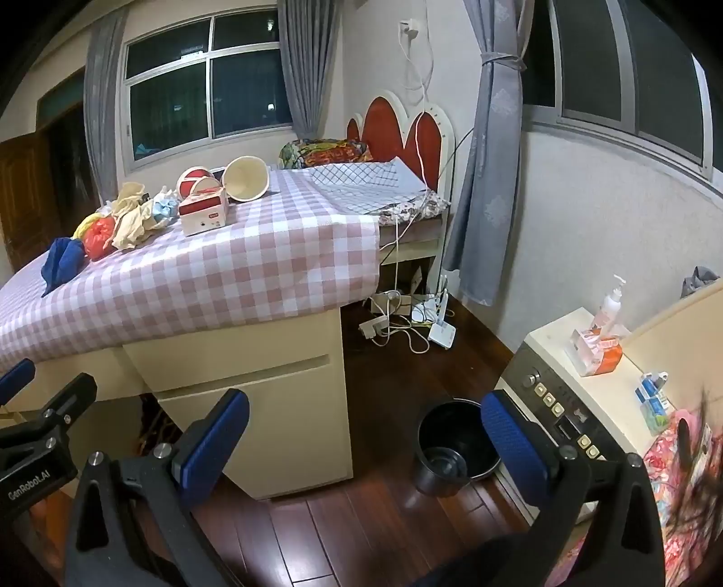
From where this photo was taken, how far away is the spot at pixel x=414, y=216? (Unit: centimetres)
Maybe 110.9 centimetres.
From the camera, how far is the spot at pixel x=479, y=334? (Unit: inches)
Roughly 46.7 inches from the viewpoint.
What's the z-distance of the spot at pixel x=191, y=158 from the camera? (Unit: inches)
I'd say 70.3 inches.
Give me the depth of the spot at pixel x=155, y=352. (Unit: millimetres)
About 261 millimetres.
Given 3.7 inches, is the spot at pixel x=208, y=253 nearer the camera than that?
No
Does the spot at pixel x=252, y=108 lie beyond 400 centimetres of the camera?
No
